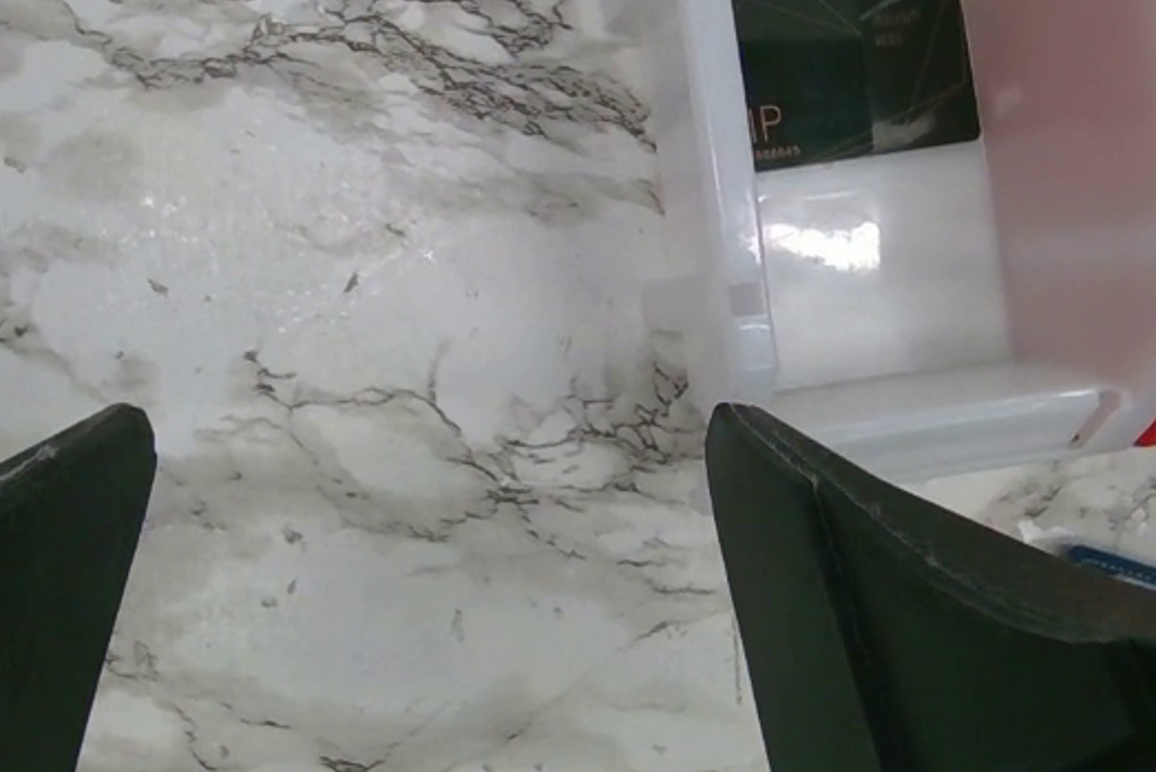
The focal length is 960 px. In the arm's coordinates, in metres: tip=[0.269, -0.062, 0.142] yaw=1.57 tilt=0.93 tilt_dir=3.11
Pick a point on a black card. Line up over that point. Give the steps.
Black card: at (852, 23)
Where the gripper would land: (431, 394)
Offset right in the picture ≈ 0.125 m
Offset up in the picture ≈ 0.108 m
Picture right, in the arm's axes = (cos(yaw), sin(yaw)) = (cos(1.57), sin(1.57)) = (0.001, 1.000)
Picture up, in the arm's axes = (-sin(yaw), cos(yaw)) = (-1.000, 0.001)
Move = offset right × picture right + offset up × picture up = 0.125 × (0.001, 1.000) + 0.108 × (-1.000, 0.001) = (-0.108, 0.125) m
Target = tip + move = (0.269, -0.062) + (-0.108, 0.125) = (0.161, 0.063) m
Distance to move = √((-0.108)² + 0.125²) = 0.165 m
Lined up to begin with (within 0.02 m)? 0.165 ≥ 0.02, so no
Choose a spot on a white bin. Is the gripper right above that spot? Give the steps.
White bin: at (962, 304)
Where the gripper would land: (431, 394)
Offset right in the picture ≈ 0.159 m
Offset up in the picture ≈ 0.026 m
Picture right, in the arm's axes = (cos(yaw), sin(yaw)) = (cos(1.57), sin(1.57)) = (0.001, 1.000)
Picture up, in the arm's axes = (-sin(yaw), cos(yaw)) = (-1.000, 0.001)
Move = offset right × picture right + offset up × picture up = 0.159 × (0.001, 1.000) + 0.026 × (-1.000, 0.001) = (-0.026, 0.159) m
Target = tip + move = (0.269, -0.062) + (-0.026, 0.159) = (0.243, 0.097) m
Distance to move = √((-0.026)² + 0.159²) = 0.161 m
Lined up (within 0.02 m)? 0.161 ≥ 0.02, so no
